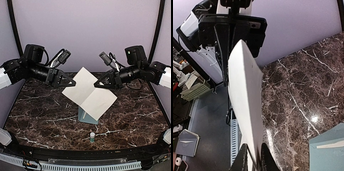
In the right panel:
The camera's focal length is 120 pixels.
- Measure how far the envelope at [342, 153] is from the gripper's fingertips. [centimetres] Format: JSON
- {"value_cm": 35.2}
